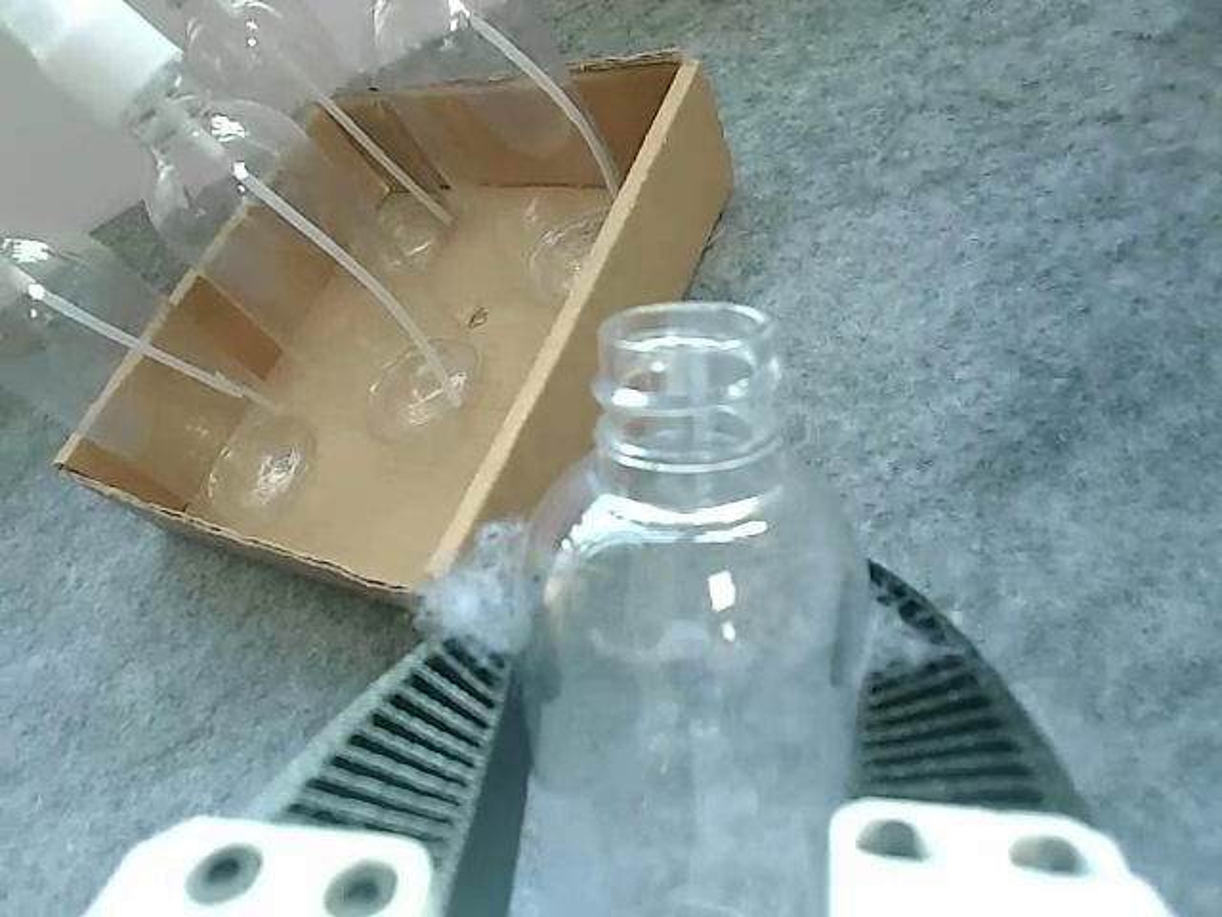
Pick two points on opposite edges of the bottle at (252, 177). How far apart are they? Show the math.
Actual span ≈ 4.0 cm
Edges: (180, 257), (299, 127)
Apparent span = √((299 − 180)² + (257 − 127)²) = 176 px
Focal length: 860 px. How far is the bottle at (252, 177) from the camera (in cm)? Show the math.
Distance = focal length × actual span / apparent span = 860 × 4.0 / 176 = 19.5 cm
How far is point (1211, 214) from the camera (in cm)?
18.6
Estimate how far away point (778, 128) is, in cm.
25.7
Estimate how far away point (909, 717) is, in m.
0.097
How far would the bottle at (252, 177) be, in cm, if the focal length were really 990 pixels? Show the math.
Distance = focal length × actual span / apparent span = 990 × 4.0 / 176 = 22.5 cm
